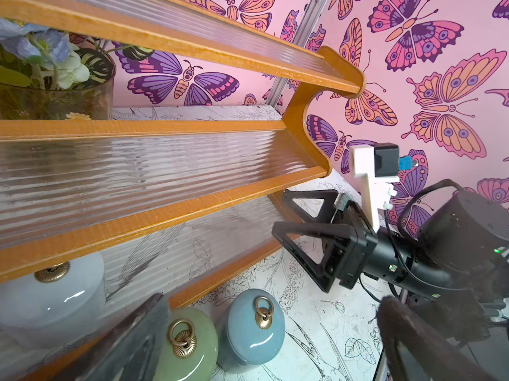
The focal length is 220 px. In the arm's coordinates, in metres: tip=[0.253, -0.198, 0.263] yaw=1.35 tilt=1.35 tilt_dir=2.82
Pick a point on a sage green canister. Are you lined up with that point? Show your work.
Sage green canister: pixel (189, 353)
Going straight down, the gripper lands: below the picture
Offset right in the picture ≈ -0.012 m
Offset up in the picture ≈ 0.019 m
Picture right, in the arm's axes = (cos(yaw), sin(yaw)) = (cos(1.35), sin(1.35)) = (0.219, 0.976)
Picture up, in the arm's axes = (-sin(yaw), cos(yaw)) = (-0.976, 0.219)
Move = offset right * picture right + offset up * picture up = -0.012 * (0.219, 0.976) + 0.019 * (-0.976, 0.219) = (-0.021, -0.008) m
Target = tip + move = (0.253, -0.198) + (-0.021, -0.008) = (0.232, -0.206) m
Length of the move = sqrt((-0.021)^2 + (-0.008)^2) = 0.022 m
Lined up (within 0.02 m)? 0.022 >= 0.02, so no
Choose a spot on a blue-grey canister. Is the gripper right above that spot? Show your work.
Blue-grey canister: pixel (251, 324)
Going straight down, the gripper lands: below the picture
Offset right in the picture ≈ 0.048 m
Offset up in the picture ≈ 0.052 m
Picture right, in the arm's axes = (cos(yaw), sin(yaw)) = (cos(1.35), sin(1.35)) = (0.219, 0.976)
Picture up, in the arm's axes = (-sin(yaw), cos(yaw)) = (-0.976, 0.219)
Move = offset right * picture right + offset up * picture up = 0.048 * (0.219, 0.976) + 0.052 * (-0.976, 0.219) = (-0.040, 0.058) m
Target = tip + move = (0.253, -0.198) + (-0.040, 0.058) = (0.213, -0.140) m
Length of the move = sqrt((-0.040)^2 + 0.058^2) = 0.070 m
Lined up (within 0.02 m)? 0.070 >= 0.02, so no
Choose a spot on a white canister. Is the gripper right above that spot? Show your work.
White canister: pixel (45, 306)
Going straight down, the gripper lands: below the picture
Offset right in the picture ≈ -0.133 m
Offset up in the picture ≈ 0.033 m
Picture right, in the arm's axes = (cos(yaw), sin(yaw)) = (cos(1.35), sin(1.35)) = (0.219, 0.976)
Picture up, in the arm's axes = (-sin(yaw), cos(yaw)) = (-0.976, 0.219)
Move = offset right * picture right + offset up * picture up = -0.133 * (0.219, 0.976) + 0.033 * (-0.976, 0.219) = (-0.061, -0.123) m
Target = tip + move = (0.253, -0.198) + (-0.061, -0.123) = (0.192, -0.321) m
Length of the move = sqrt((-0.061)^2 + (-0.123)^2) = 0.137 m
Lined up (within 0.02 m)? 0.137 >= 0.02, so no
